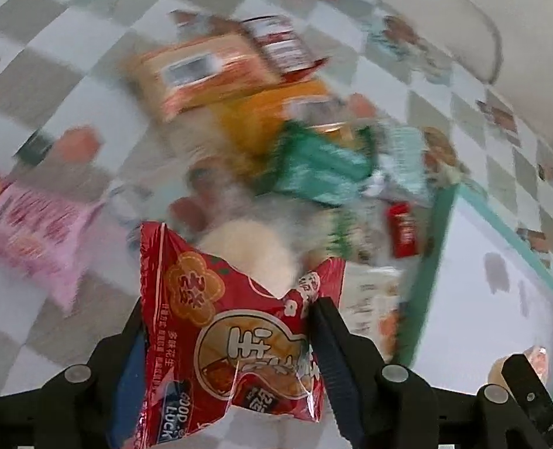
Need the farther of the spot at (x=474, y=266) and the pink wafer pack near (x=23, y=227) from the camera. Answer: The spot at (x=474, y=266) is the farther one.
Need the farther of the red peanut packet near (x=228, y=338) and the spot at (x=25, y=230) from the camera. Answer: The spot at (x=25, y=230) is the farther one.
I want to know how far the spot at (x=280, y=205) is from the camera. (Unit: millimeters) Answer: The depth is 219 millimeters.
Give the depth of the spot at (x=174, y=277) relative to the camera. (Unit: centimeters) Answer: I'd estimate 10 centimeters.
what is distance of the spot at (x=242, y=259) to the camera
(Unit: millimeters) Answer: Depth: 187 millimeters.
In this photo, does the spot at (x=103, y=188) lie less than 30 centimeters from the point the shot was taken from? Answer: yes
